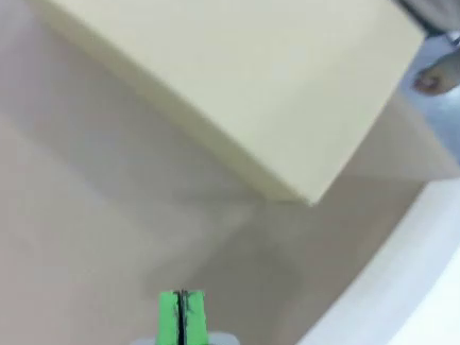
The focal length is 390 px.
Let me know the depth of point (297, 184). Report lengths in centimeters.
approximately 29.3 centimeters
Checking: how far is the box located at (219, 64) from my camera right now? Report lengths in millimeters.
approximately 286 millimeters
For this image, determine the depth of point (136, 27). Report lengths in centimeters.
approximately 28.8 centimeters
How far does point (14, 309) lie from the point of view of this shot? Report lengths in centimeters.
approximately 38.8 centimeters
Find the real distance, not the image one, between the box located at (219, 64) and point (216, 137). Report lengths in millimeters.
approximately 65 millimeters
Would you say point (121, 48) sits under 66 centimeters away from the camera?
yep
